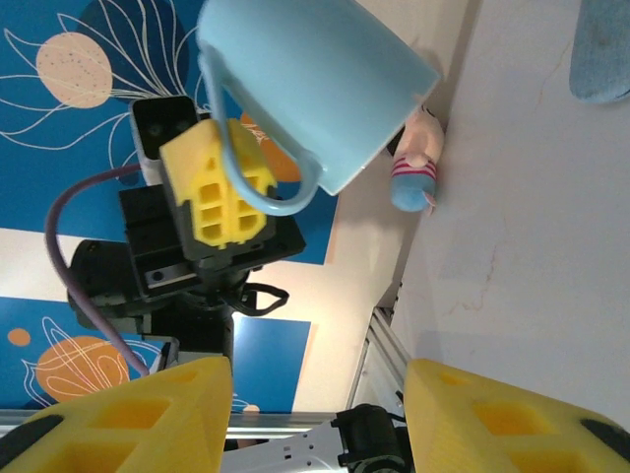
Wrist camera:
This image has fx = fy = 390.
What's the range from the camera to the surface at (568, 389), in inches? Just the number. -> 13.8
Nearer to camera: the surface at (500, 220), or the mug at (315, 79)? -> mug at (315, 79)
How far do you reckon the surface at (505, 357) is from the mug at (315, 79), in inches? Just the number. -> 15.6
